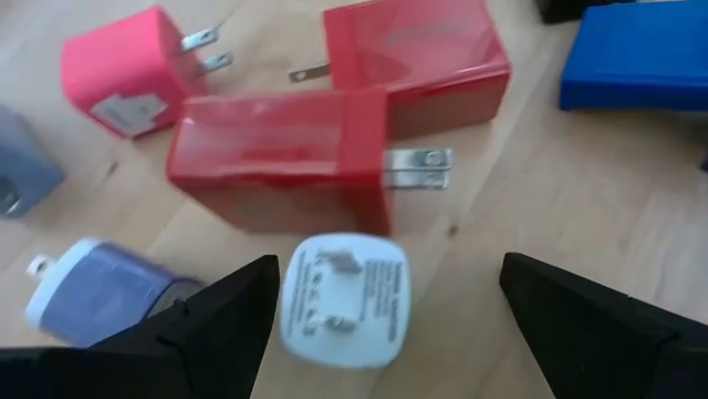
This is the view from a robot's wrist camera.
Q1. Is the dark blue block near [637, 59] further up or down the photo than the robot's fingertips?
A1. In the photo, the dark blue block near [637, 59] appears further up.

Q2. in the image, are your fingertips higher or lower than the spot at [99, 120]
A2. The fingertips are lower in the image.

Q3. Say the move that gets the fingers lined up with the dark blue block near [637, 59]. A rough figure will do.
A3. Lining up the fingers on the dark blue block near [637, 59] means moving them 3 inches to the right and 2 inches up.

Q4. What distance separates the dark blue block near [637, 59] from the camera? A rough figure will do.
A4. In this image, the depth of the dark blue block near [637, 59] is roughly 4 inches.

